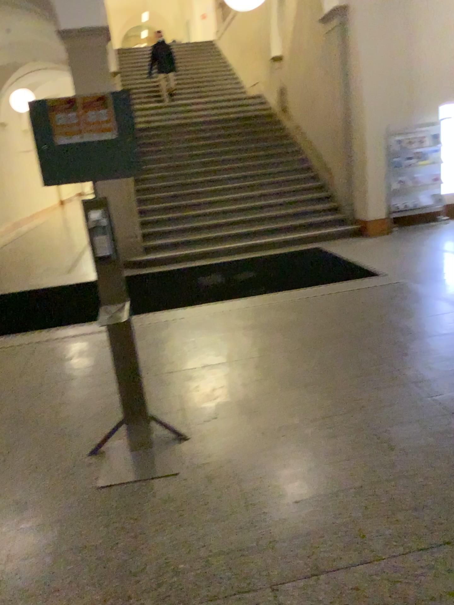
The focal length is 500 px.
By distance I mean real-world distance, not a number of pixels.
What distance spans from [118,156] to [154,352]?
1.86 meters

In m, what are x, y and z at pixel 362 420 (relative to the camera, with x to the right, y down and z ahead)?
(0.73, 0.67, 2.68)

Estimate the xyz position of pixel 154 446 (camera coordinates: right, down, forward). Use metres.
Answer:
(-0.38, 0.80, 2.64)

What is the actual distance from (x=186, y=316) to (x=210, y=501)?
261 cm

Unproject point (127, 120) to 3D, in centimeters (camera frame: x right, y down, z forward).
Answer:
(-48, -87, 247)

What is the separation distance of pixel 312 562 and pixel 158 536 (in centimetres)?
62

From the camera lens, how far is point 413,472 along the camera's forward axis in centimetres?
222

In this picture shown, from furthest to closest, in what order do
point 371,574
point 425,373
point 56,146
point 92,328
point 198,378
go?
point 92,328 > point 198,378 > point 425,373 > point 56,146 > point 371,574

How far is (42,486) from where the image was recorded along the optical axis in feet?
8.02

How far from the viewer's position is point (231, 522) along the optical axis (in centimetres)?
206

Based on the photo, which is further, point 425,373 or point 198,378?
point 198,378

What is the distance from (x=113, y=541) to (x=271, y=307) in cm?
298

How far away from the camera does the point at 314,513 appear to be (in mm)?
2059

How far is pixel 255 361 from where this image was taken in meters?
3.58

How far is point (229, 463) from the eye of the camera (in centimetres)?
245

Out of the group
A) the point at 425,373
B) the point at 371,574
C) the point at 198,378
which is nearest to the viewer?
the point at 371,574

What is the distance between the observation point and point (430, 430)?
252 centimetres

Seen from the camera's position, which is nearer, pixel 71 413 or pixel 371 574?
pixel 371 574

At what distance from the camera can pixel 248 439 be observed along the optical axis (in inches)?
104

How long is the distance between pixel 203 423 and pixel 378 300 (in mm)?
2394

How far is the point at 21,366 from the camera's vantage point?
13.1ft

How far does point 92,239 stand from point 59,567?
138cm

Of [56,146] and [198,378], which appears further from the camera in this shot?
[198,378]
